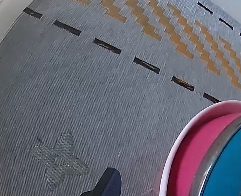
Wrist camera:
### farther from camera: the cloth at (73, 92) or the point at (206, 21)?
The point at (206, 21).

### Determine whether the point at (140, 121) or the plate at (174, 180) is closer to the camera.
The plate at (174, 180).

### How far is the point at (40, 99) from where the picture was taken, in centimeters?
15.3 cm.

